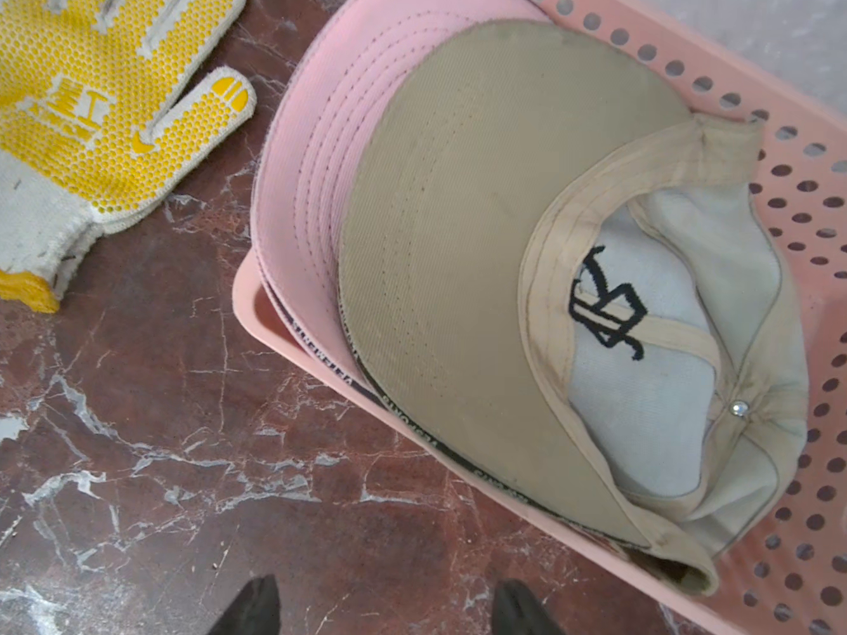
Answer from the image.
Would a gripper moving from the pink baseball cap at <411, 7> to the yellow glove need to go rightward in the frame?
No.

Loading items starting from the right side of the image, is the yellow glove loaded before or after the pink baseball cap at <411, 7>?
After.

Suppose a haze effect is added that grows stronger toward the top of the picture; which of the pink baseball cap at <411, 7> or the yellow glove looks hazier?
The pink baseball cap.

To set a sponge in the opposite half of the image from the part of the pink basket at <838, 607>, should the robot put it in the left or right half?
Left.

With fake shallow focus locked on the nearest part of the scene, which of the yellow glove or the pink baseball cap at <411, 7> would look crisper?
The pink baseball cap.

